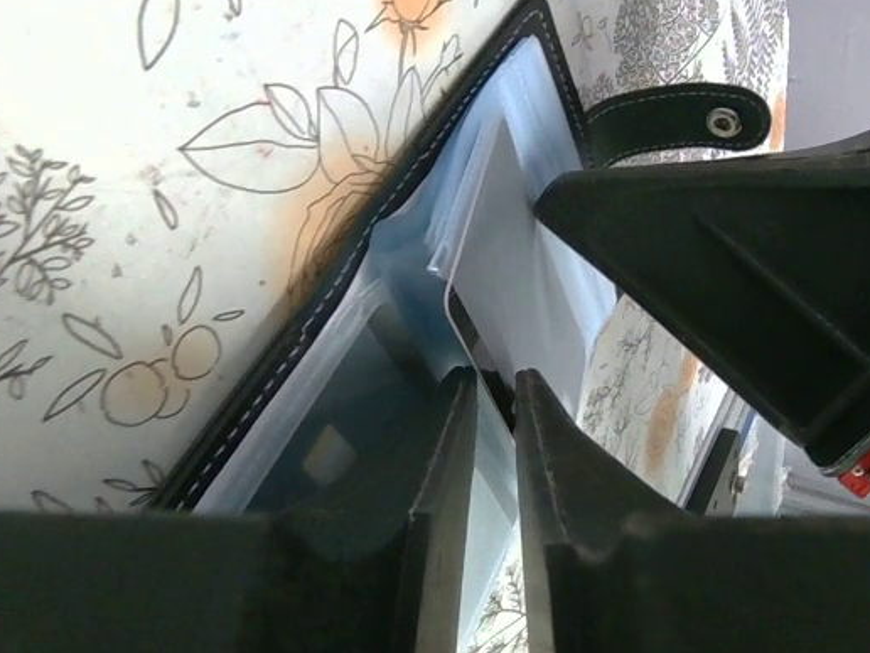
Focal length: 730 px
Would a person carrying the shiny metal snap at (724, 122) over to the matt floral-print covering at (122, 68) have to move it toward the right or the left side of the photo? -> left
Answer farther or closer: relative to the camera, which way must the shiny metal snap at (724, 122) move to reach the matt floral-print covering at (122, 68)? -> closer
